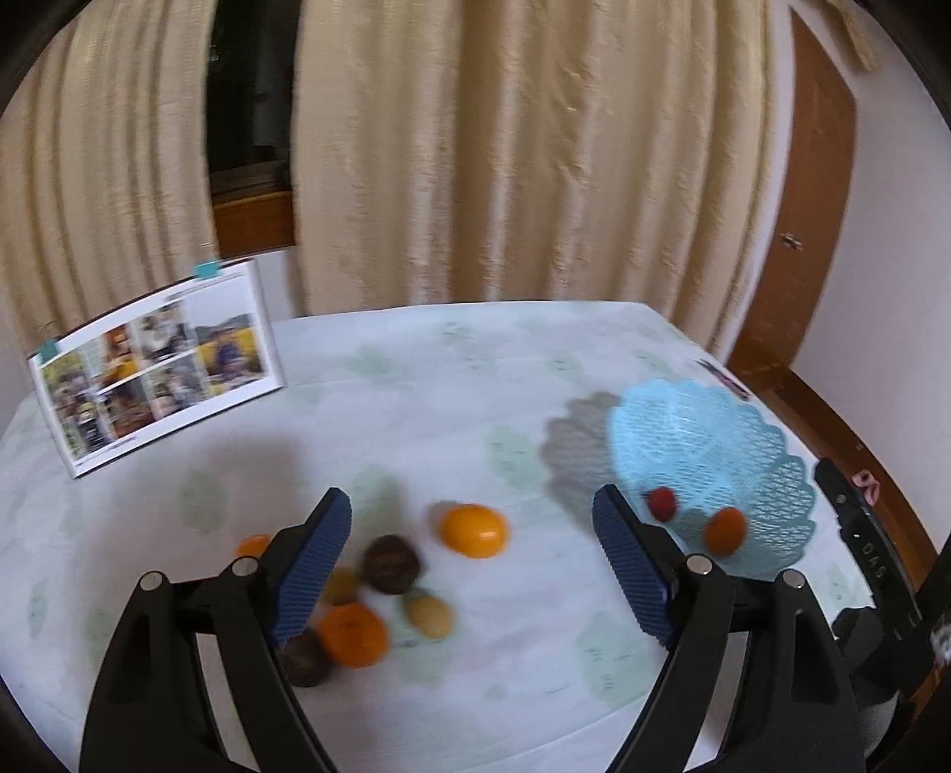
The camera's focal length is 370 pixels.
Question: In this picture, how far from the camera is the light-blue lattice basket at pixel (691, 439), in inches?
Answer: 12.6in.

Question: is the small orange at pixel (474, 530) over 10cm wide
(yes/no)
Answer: No.

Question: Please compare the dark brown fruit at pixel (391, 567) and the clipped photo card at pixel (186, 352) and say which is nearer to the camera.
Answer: The dark brown fruit.

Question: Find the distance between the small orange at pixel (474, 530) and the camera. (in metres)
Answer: 0.221m.

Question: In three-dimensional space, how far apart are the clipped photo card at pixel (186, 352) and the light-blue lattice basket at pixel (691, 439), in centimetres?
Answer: 51.6cm.

